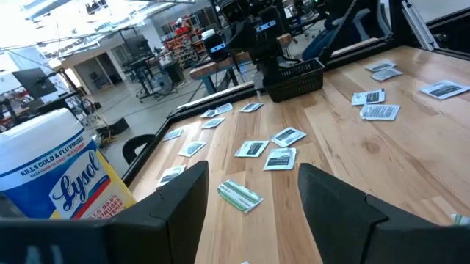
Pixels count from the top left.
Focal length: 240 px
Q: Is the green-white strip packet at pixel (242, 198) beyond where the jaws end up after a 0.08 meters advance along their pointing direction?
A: Yes
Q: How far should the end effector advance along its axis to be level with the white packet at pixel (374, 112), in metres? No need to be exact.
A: 0.33 meters
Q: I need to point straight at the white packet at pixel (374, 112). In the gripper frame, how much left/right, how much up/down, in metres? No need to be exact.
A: 0.25 meters to the right and 0.06 meters down
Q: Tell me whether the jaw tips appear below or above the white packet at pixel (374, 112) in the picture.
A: Below
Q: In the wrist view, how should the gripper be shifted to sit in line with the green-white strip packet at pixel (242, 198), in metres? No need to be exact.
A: 0.00 meters to the left and 0.16 meters down
